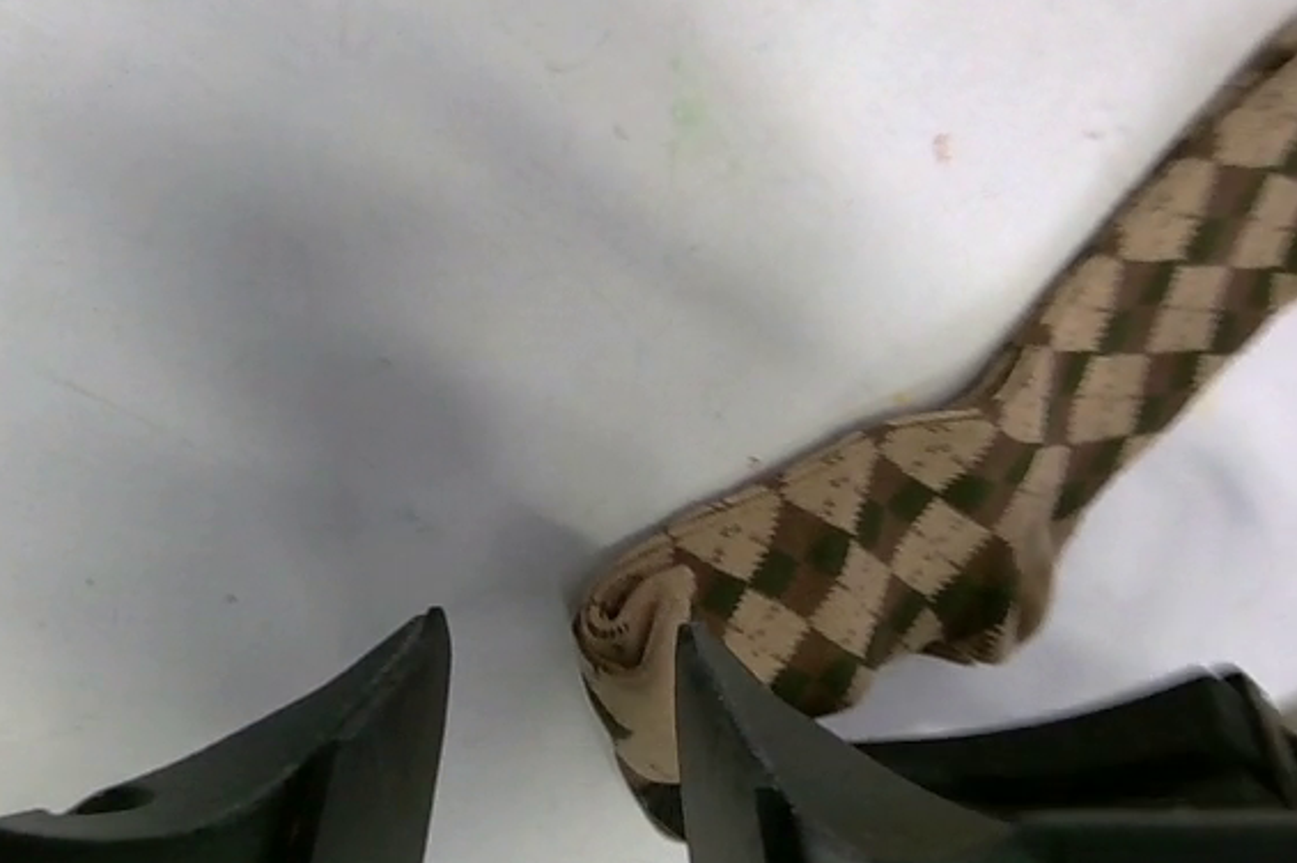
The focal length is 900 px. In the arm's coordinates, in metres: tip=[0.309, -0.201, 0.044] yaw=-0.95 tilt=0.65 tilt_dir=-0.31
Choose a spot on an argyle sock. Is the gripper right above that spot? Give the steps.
Argyle sock: pixel (907, 538)
Going straight down, the gripper lands at: (475, 548)
Error right in the picture ≈ 0.109 m
Error up in the picture ≈ -0.021 m
Picture right, in the arm's axes = (cos(yaw), sin(yaw)) = (cos(-0.95), sin(-0.95)) = (0.582, -0.813)
Picture up, in the arm's axes = (-sin(yaw), cos(yaw)) = (0.813, 0.582)
Move = error right × picture right + error up × picture up = 0.109 × (0.582, -0.813) + (-0.021) × (0.813, 0.582) = (0.046, -0.101) m
Goal = tip + move = (0.309, -0.201) + (0.046, -0.101) = (0.355, -0.302) m
Length of the move = √(0.046² + (-0.101)²) = 0.111 m
Lined up (within 0.02 m)? 0.111 ≥ 0.02, so no
